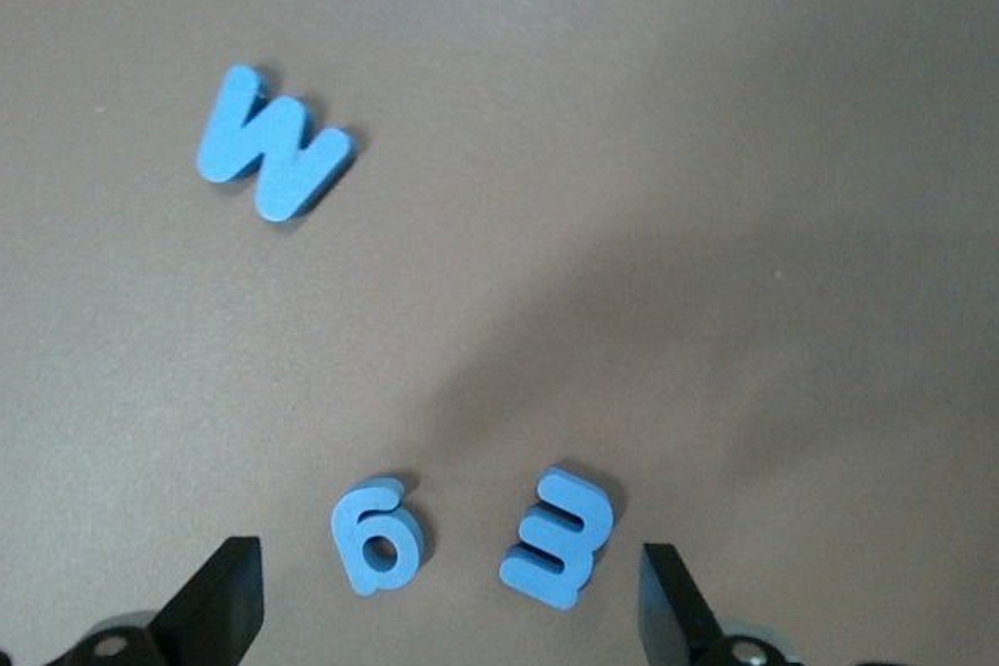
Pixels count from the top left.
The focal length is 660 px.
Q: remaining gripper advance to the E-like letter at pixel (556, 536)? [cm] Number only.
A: 2.4
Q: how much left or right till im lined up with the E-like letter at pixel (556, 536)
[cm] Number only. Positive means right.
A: 2.8
